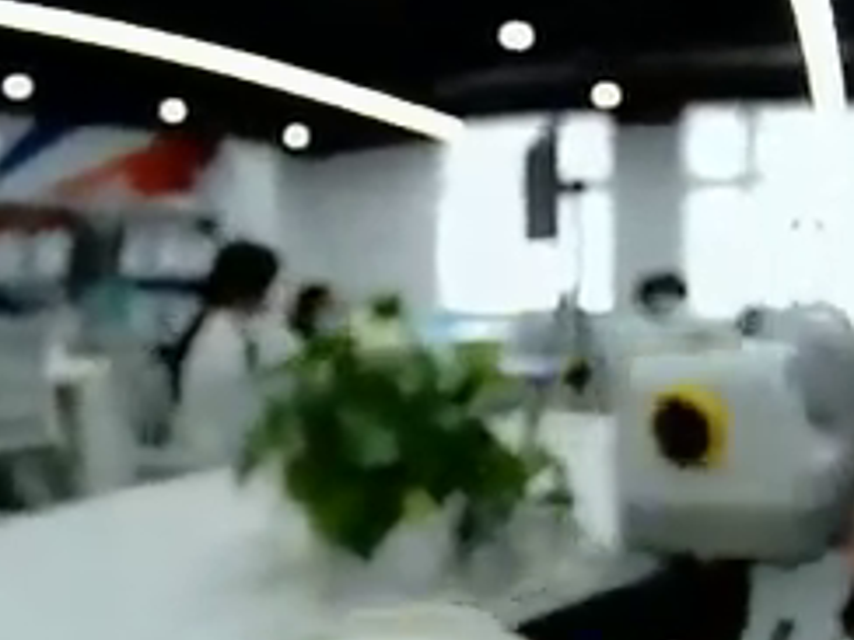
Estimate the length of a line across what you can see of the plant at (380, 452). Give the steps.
Actual size ≈ 29.9 cm
Opposite edges: (294, 500), (512, 381)
Size in pixels = √((512 − 294)² + (500 − 381)²) = 248 px
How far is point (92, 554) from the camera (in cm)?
98.9
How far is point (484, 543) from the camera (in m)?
0.904
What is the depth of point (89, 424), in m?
2.806
